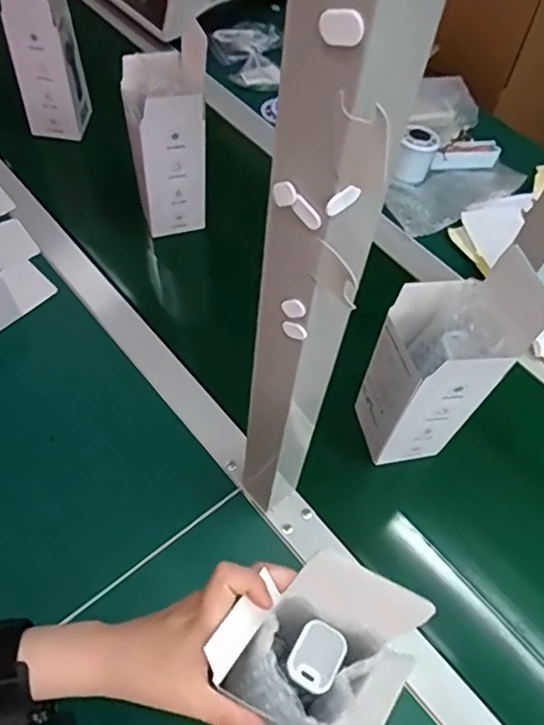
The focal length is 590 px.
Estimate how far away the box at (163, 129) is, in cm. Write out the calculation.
Opposite edges: (192, 20), (191, 232)
Physical size: about 25.2 cm
Size in the image = sqrt((192 - 191)^2 + (232 - 20)^2) = 212 px
Depth = focal length * physical size / size in the image = 590 * 25.2 / 212 = 70.1 cm
